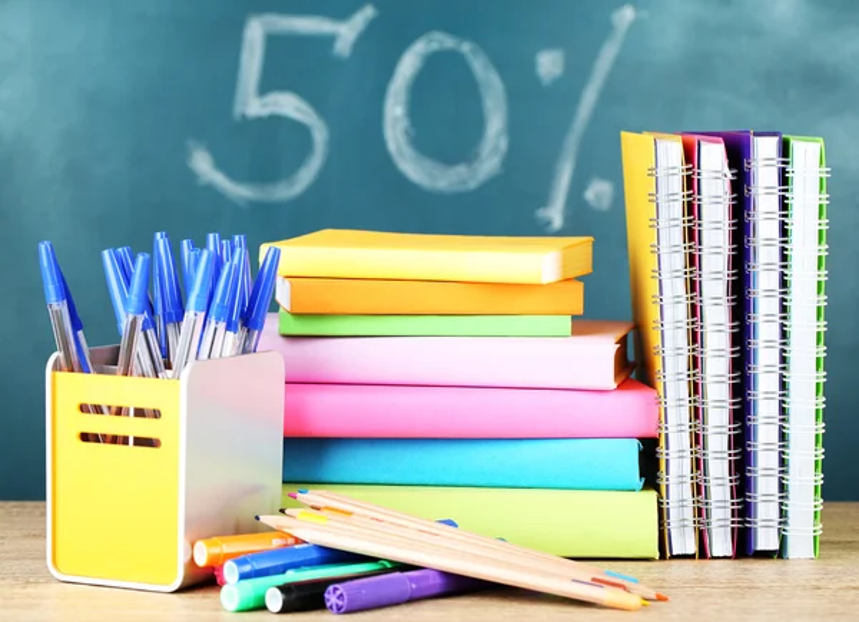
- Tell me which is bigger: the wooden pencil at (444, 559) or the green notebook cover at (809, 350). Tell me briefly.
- The green notebook cover, at its longest.
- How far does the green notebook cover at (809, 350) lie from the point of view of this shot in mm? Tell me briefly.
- Looks like 962 millimeters.
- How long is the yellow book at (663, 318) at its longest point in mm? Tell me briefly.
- Estimated 208 millimeters.
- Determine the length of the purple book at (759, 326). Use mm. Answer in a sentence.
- It's about 204 millimeters long.
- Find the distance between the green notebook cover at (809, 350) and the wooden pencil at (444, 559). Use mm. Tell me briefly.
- About 225 millimeters, straight-line.
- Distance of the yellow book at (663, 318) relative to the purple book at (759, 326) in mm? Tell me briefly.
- About 47 millimeters.
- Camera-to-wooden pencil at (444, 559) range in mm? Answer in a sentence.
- I'd say 861 millimeters.
